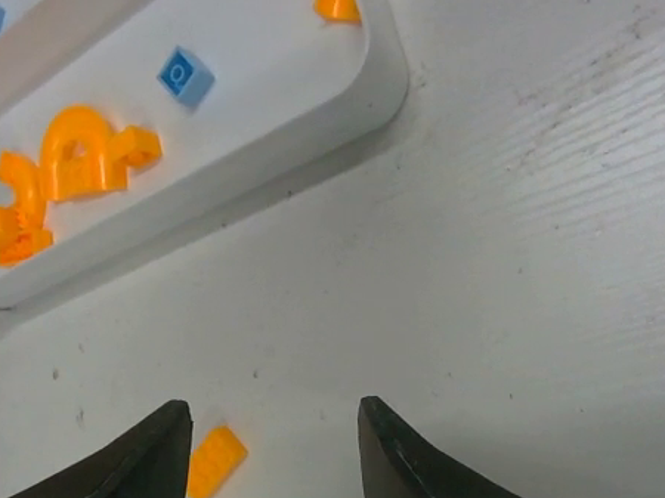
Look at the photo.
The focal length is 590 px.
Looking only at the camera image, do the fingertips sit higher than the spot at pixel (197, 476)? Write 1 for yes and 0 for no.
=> 1.
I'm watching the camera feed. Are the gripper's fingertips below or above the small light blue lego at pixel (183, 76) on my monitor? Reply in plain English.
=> In the 2D image, the gripper's fingertips are below the small light blue lego at pixel (183, 76).
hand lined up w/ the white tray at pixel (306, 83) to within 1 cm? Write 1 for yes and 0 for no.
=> 0
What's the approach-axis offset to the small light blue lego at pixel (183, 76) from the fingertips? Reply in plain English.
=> Roughly 14.6 cm ahead of the tips.
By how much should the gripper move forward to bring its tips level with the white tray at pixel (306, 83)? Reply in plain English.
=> Estimated 13.0 cm.
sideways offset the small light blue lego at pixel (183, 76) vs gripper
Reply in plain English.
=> Should be 3.8 cm to the left.
